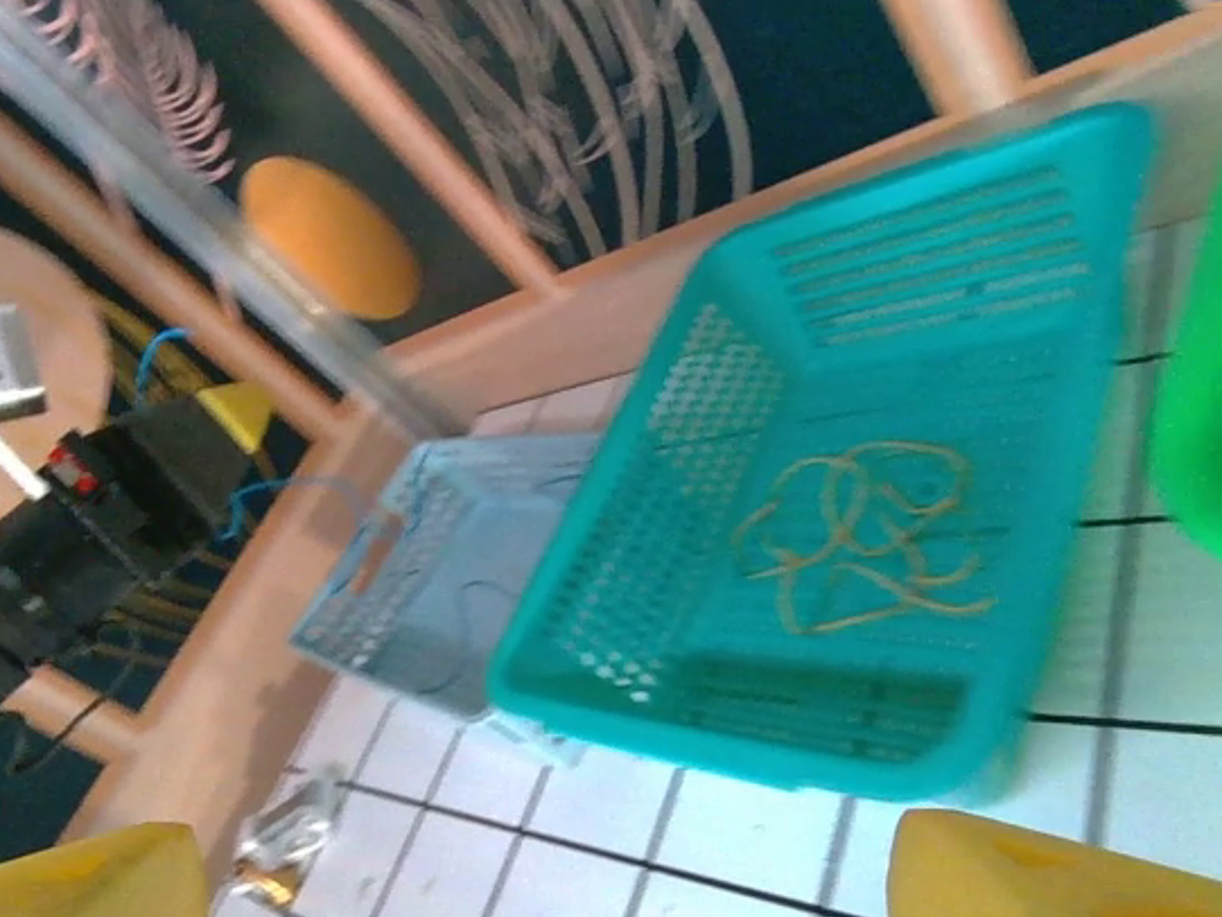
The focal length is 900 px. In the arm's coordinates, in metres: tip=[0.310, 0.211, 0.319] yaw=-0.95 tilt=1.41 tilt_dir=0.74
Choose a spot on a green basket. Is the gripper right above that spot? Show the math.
Green basket: at (1196, 448)
Where the gripper would land: below the image
Gap right in the image: about 0.126 m
Gap up in the image: about 0.202 m
Image right, in the arm's axes = (cos(yaw), sin(yaw)) = (cos(-0.95), sin(-0.95)) = (0.582, -0.813)
Image up, in the arm's axes = (-sin(yaw), cos(yaw)) = (0.813, 0.582)
Move = gap right * image right + gap up * image up = 0.126 * (0.582, -0.813) + 0.202 * (0.813, 0.582) = (0.238, 0.015) m
New position = tip + move = (0.310, 0.211) + (0.238, 0.015) = (0.548, 0.226) m
Distance to move = sqrt(0.238^2 + 0.015^2) = 0.238 m
Lined up (within 0.02 m)? 0.238 >= 0.02, so no
